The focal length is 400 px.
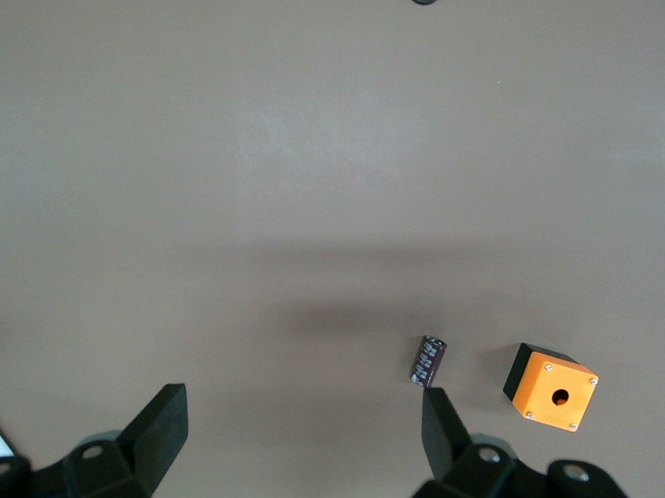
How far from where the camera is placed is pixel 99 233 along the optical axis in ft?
1.720

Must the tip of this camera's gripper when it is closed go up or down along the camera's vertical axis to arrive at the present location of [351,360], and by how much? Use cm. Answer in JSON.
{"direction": "down", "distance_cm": 9.1}

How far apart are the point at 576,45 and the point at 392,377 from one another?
0.480 metres

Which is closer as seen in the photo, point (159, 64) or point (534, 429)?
point (159, 64)

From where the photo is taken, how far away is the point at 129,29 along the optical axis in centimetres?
48.4

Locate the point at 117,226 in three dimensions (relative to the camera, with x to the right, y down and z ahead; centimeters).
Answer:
(-28.4, -3.1, 52.2)

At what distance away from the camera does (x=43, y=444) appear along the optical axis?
22.58 inches

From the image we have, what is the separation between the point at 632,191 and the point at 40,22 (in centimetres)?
76.5

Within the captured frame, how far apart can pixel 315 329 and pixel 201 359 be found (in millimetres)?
164

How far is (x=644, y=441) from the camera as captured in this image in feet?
1.853

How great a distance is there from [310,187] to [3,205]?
40.1 centimetres

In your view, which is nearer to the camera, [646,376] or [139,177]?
[139,177]

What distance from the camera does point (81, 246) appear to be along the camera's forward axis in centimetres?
52.7

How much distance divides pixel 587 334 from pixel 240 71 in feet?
1.869

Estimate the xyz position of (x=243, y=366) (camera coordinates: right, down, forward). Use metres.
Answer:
(-0.126, 0.160, 0.552)

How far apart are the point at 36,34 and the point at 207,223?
11.96 inches

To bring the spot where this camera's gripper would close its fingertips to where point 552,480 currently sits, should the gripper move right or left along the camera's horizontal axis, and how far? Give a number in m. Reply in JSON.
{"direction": "right", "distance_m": 0.063}

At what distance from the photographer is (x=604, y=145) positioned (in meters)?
0.501

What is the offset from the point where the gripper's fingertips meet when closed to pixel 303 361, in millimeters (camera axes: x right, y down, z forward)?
(-32, 92, 386)

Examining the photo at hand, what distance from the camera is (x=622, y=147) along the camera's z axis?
0.501 meters

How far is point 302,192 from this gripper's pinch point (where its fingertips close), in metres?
0.375

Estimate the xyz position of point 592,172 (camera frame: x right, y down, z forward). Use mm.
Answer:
(327, -99, 506)

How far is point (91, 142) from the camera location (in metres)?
0.505

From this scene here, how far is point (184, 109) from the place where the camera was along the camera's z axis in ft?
1.634

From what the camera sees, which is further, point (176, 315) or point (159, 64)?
point (176, 315)
